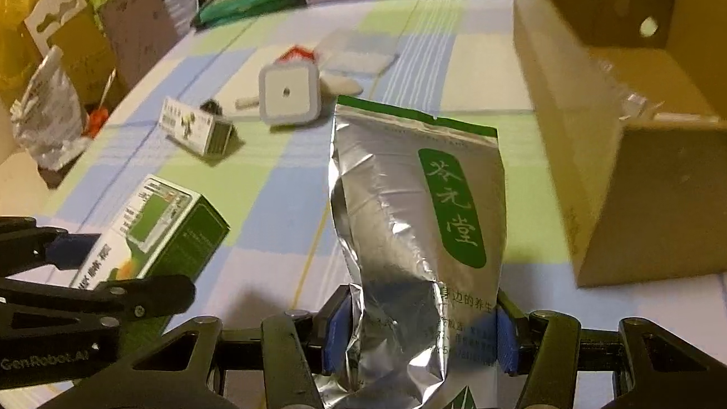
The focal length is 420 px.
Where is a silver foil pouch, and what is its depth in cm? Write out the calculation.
Pixel: (418, 205)
Endpoints: (344, 252), (501, 260)
Size in pixels = √((501 - 344)² + (260 - 252)²) = 157 px
Real size ≈ 5.0 cm
Depth = focal length · real size / size in pixels = 420 · 5.0 / 157 = 13.4 cm
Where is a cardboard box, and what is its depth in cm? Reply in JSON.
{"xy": [702, 148], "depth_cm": 16.3}
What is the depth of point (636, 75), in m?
0.417
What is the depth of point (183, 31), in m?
1.367
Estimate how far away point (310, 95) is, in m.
0.398
